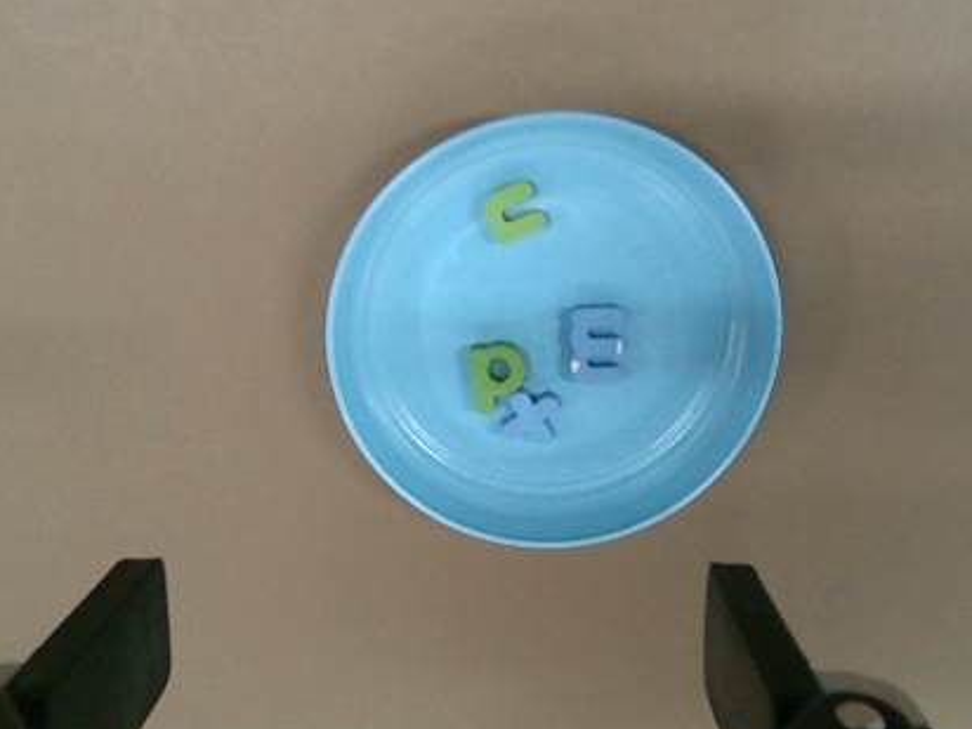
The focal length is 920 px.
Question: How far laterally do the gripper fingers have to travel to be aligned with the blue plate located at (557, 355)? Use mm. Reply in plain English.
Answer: 40mm to the right to line up with the blue plate.

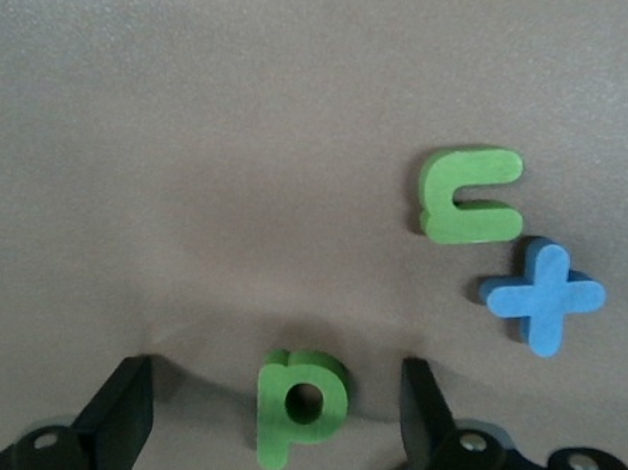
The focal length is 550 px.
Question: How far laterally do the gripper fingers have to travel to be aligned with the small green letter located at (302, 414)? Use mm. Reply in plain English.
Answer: 9mm to the right to line up with the small green letter located at (302, 414).

